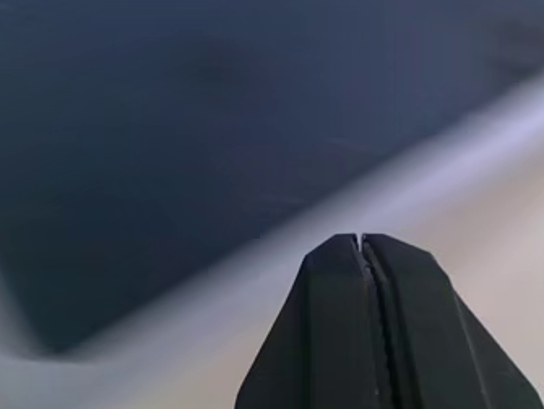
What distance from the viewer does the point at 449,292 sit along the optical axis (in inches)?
2.92

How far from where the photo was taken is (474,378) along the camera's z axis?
6.5 cm

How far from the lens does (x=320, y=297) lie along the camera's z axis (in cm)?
7.3

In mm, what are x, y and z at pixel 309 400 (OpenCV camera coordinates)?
(4, 19, 62)

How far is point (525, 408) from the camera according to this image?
64 millimetres

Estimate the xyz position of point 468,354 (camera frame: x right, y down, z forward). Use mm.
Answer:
(21, 16, 67)

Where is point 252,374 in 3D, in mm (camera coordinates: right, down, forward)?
(-2, 18, 69)

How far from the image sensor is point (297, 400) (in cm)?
6.3

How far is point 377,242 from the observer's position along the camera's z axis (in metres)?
0.085

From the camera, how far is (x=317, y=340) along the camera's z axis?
6.8 centimetres

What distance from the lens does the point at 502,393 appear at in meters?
0.065

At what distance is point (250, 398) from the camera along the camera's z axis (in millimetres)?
66
